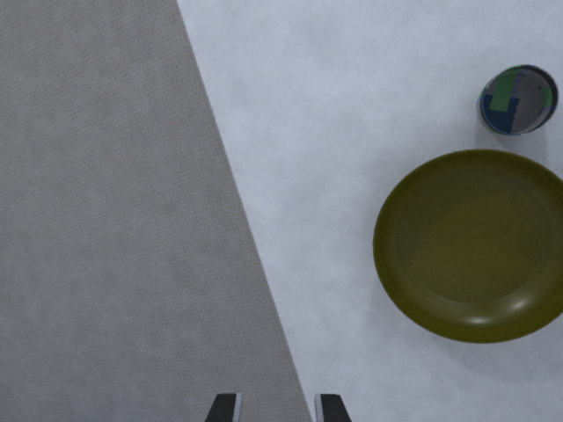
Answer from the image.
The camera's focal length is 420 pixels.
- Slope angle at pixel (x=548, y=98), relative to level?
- 89°
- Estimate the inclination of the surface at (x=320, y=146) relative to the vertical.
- 90°
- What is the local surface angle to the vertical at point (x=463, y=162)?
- 45°
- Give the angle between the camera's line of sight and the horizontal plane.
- 70°
